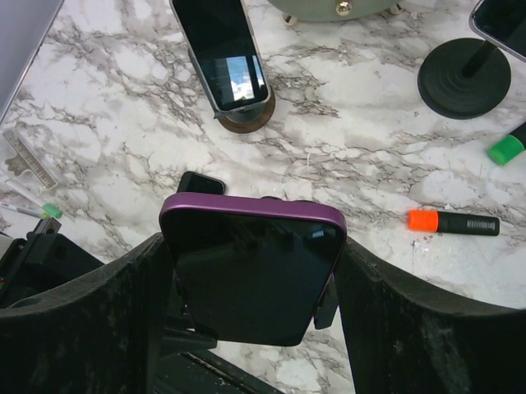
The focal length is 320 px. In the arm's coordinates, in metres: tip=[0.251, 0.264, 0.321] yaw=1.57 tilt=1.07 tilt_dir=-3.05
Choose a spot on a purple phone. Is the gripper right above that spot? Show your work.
Purple phone: pixel (255, 258)
Going straight down, the gripper lands at: (252, 241)
Offset right in the picture ≈ 0.003 m
Offset up in the picture ≈ -0.008 m
Picture right, in the arm's axes = (cos(yaw), sin(yaw)) = (cos(1.57), sin(1.57)) = (0.001, 1.000)
Picture up, in the arm's axes = (-sin(yaw), cos(yaw)) = (-1.000, 0.001)
Move = offset right × picture right + offset up × picture up = 0.003 × (0.001, 1.000) + (-0.008) × (-1.000, 0.001) = (0.008, 0.003) m
New position = tip + move = (0.251, 0.264) + (0.008, 0.003) = (0.259, 0.267) m
Distance to move = √(0.008² + 0.003²) = 0.009 m
Lined up (within 0.02 m)? 0.009 < 0.02, so yes
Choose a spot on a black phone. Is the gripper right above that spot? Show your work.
Black phone: pixel (194, 182)
Going straight down, the gripper lands at: (252, 241)
Offset right in the picture ≈ -0.155 m
Offset up in the picture ≈ 0.108 m
Picture right, in the arm's axes = (cos(yaw), sin(yaw)) = (cos(1.57), sin(1.57)) = (0.001, 1.000)
Picture up, in the arm's axes = (-sin(yaw), cos(yaw)) = (-1.000, 0.001)
Move = offset right × picture right + offset up × picture up = -0.155 × (0.001, 1.000) + 0.108 × (-1.000, 0.001) = (-0.108, -0.155) m
New position = tip + move = (0.251, 0.264) + (-0.108, -0.155) = (0.143, 0.109) m
Distance to move = √((-0.108)² + (-0.155)²) = 0.189 m
Lined up (within 0.02 m)? 0.189 ≥ 0.02, so no
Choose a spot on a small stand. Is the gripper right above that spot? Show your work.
Small stand: pixel (464, 77)
Going straight down, the gripper lands at: (252, 241)
Offset right in the picture ≈ 0.222 m
Offset up in the picture ≈ 0.224 m
Picture right, in the arm's axes = (cos(yaw), sin(yaw)) = (cos(1.57), sin(1.57)) = (0.001, 1.000)
Picture up, in the arm's axes = (-sin(yaw), cos(yaw)) = (-1.000, 0.001)
Move = offset right × picture right + offset up × picture up = 0.222 × (0.001, 1.000) + 0.224 × (-1.000, 0.001) = (-0.224, 0.222) m
New position = tip + move = (0.251, 0.264) + (-0.224, 0.222) = (0.027, 0.486) m
Distance to move = √((-0.224)² + 0.222²) = 0.315 m
Lined up (within 0.02 m)? 0.315 ≥ 0.02, so no
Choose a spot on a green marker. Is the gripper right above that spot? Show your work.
Green marker: pixel (512, 145)
Going straight down, the gripper lands at: (252, 241)
Offset right in the picture ≈ 0.268 m
Offset up in the picture ≈ 0.129 m
Picture right, in the arm's axes = (cos(yaw), sin(yaw)) = (cos(1.57), sin(1.57)) = (0.001, 1.000)
Picture up, in the arm's axes = (-sin(yaw), cos(yaw)) = (-1.000, 0.001)
Move = offset right × picture right + offset up × picture up = 0.268 × (0.001, 1.000) + 0.129 × (-1.000, 0.001) = (-0.129, 0.268) m
New position = tip + move = (0.251, 0.264) + (-0.129, 0.268) = (0.122, 0.532) m
Distance to move = √((-0.129)² + 0.268²) = 0.297 m
Lined up (within 0.02 m)? 0.297 ≥ 0.02, so no
